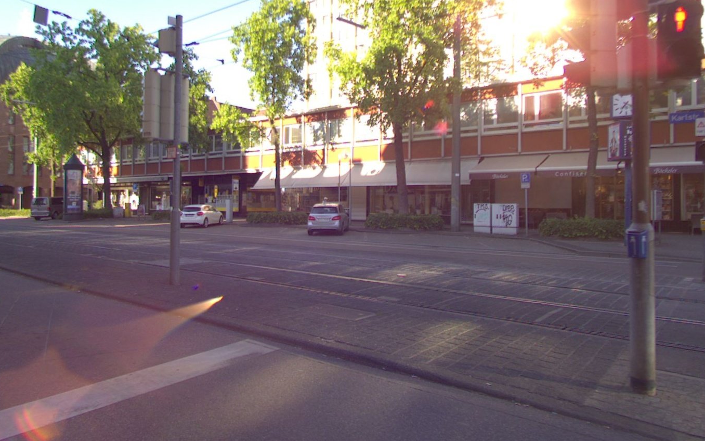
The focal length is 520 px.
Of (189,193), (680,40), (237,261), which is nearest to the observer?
(680,40)

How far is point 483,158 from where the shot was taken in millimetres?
29976

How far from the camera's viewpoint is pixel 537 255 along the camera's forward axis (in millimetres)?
19129

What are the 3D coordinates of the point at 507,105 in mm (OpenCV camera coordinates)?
(8554, -6243, 29424)

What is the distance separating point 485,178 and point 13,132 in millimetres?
66300

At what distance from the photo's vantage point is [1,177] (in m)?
65.4

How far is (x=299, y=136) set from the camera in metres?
43.3

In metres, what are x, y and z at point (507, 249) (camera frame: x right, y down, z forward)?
(6.10, 1.08, 21.39)

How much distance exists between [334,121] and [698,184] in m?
20.9

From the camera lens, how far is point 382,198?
37.8 meters

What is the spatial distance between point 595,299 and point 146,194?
5143cm

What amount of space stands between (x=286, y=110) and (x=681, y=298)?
27634 mm

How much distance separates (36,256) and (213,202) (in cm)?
3435

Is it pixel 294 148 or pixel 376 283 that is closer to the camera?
pixel 376 283

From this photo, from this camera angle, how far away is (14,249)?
1579 centimetres

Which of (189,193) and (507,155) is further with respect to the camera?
(189,193)

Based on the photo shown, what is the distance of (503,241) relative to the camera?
24257 millimetres

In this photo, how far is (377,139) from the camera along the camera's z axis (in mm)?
34033

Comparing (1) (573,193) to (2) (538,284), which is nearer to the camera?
(2) (538,284)

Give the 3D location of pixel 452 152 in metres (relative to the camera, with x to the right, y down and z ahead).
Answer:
(5.83, -3.92, 31.07)

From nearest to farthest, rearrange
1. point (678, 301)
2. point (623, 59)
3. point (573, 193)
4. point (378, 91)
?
point (623, 59) < point (678, 301) < point (378, 91) < point (573, 193)

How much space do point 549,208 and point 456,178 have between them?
6.71 metres

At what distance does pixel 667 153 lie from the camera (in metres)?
25.0
